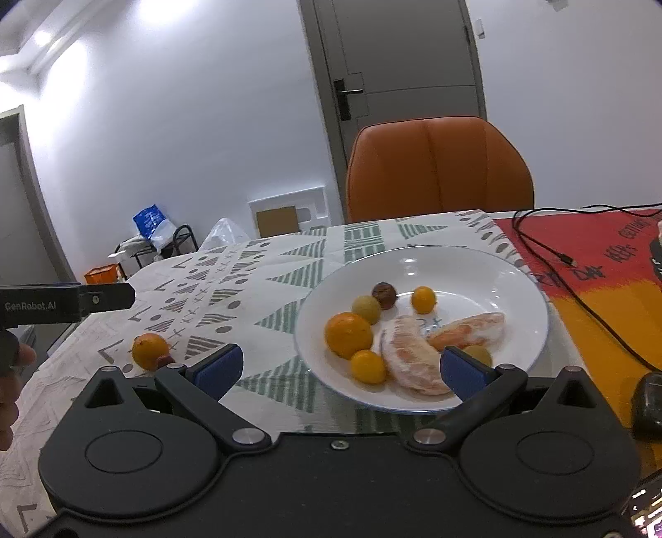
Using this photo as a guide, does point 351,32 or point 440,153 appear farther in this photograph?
point 351,32

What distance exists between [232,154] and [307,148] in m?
0.439

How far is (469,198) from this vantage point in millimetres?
713

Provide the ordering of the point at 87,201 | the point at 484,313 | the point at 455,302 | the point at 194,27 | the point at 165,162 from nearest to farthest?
1. the point at 484,313
2. the point at 455,302
3. the point at 194,27
4. the point at 165,162
5. the point at 87,201

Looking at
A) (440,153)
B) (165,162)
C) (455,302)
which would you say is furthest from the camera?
(165,162)

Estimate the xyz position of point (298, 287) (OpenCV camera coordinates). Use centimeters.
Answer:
(-4.9, 1.6, 36.1)

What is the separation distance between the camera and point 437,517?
3.5 centimetres

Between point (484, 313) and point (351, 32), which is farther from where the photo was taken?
point (351, 32)

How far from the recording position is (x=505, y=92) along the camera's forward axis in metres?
1.084

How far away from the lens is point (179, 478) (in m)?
0.040

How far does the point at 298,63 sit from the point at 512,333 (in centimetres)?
165.6

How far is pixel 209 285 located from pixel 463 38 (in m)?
1.705

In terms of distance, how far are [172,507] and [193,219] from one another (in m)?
2.049

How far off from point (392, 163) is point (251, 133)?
117.8 centimetres

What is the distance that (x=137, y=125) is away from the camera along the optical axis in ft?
4.980

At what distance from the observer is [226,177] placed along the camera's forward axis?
1677 millimetres

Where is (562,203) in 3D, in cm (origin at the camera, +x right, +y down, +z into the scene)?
(81.0, -25.5, 89.0)

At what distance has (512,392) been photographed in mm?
71

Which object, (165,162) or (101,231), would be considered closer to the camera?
(165,162)

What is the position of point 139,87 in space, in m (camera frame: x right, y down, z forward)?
(-1.280, -1.186, 1.390)

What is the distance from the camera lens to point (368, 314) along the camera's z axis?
0.268 meters

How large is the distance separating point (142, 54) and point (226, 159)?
998 mm

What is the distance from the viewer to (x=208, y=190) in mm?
1720
